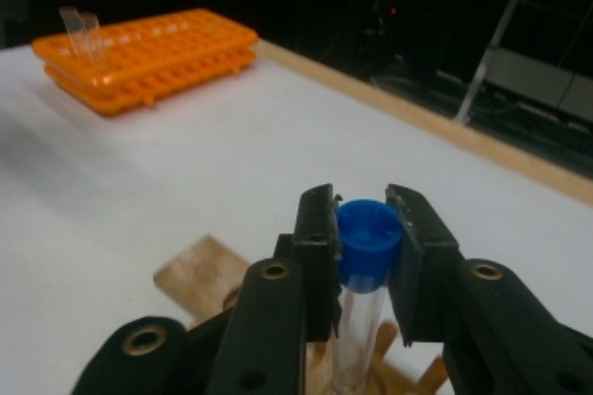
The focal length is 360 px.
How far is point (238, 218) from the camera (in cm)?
31.5
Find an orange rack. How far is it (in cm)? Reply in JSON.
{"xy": [170, 51], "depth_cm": 42.9}
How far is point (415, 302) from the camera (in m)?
0.077
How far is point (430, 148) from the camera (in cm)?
44.0
